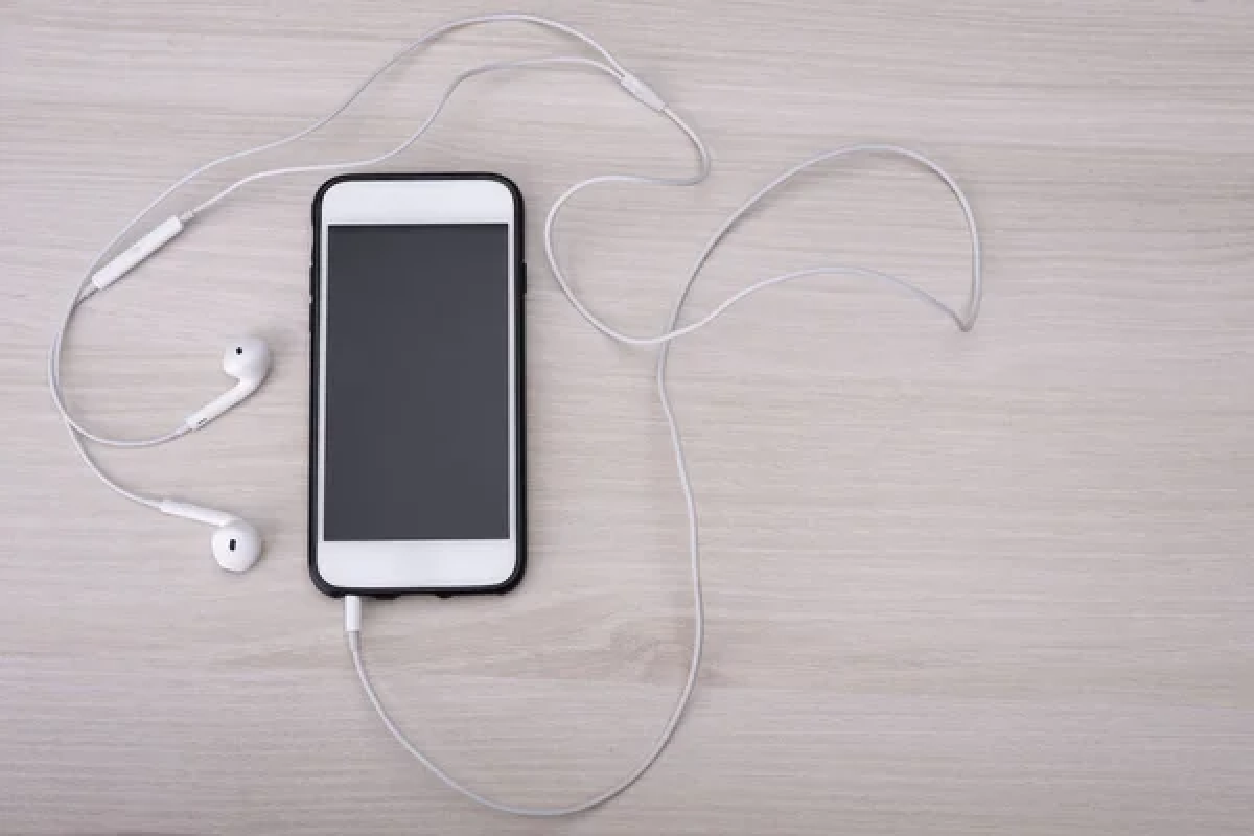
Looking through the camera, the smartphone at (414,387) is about 491mm away.
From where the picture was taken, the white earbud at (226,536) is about 476mm away.
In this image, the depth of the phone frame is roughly 482mm.
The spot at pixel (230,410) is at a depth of 496mm.
